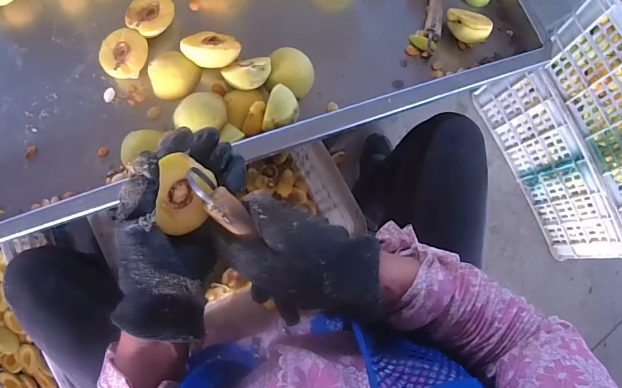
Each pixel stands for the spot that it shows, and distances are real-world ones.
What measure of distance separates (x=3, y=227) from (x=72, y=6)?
324mm

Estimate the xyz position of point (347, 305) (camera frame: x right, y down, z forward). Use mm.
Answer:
(27, 81, 280)

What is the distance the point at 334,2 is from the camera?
490 millimetres

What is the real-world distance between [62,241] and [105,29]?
0.48 meters

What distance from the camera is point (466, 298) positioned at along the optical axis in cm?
30.2

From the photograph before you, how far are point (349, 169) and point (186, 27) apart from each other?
0.49 m

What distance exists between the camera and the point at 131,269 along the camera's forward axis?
262 millimetres

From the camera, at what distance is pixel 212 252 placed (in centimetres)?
31.5

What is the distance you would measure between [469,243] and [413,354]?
0.20 m

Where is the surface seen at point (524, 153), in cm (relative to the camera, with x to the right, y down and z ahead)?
(50.9, -8.2, 84.4)

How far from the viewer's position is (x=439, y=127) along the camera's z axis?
16.62 inches

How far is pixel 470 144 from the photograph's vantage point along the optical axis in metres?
0.42

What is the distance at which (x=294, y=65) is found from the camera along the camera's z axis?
432 millimetres

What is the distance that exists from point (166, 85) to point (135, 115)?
55mm

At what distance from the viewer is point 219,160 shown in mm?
317

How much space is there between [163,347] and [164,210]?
10.8cm

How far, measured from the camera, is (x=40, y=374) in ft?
2.16

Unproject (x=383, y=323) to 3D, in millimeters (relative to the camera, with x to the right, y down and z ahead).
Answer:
(58, 103, 300)
